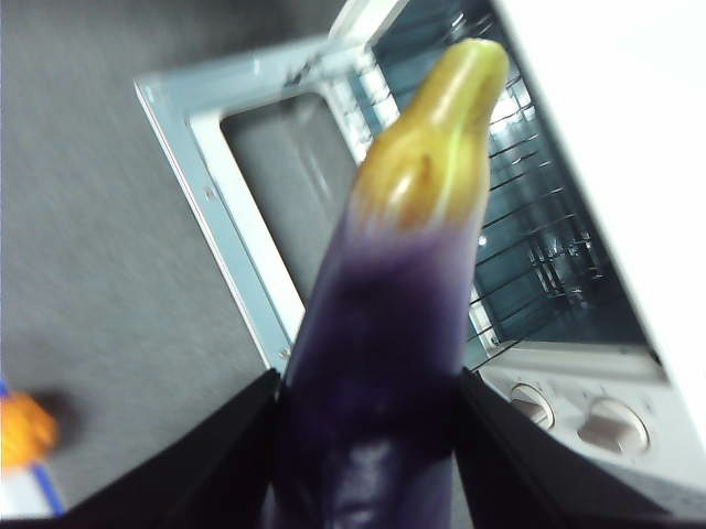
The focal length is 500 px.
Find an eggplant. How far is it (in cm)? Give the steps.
Position in the image: (387, 331)
Edges: (318, 276), (468, 295)
Span in the image = √((468 - 318)² + (295 - 276)²) = 151 px
Real span ≈ 3.0 cm
Depth = focal length × real span / span in the image = 500 × 3.0 / 151 = 9.9 cm
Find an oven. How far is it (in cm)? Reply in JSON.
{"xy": [618, 132], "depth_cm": 25.1}
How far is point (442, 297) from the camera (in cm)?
9.4
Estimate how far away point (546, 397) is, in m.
0.349
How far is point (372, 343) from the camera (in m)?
0.091
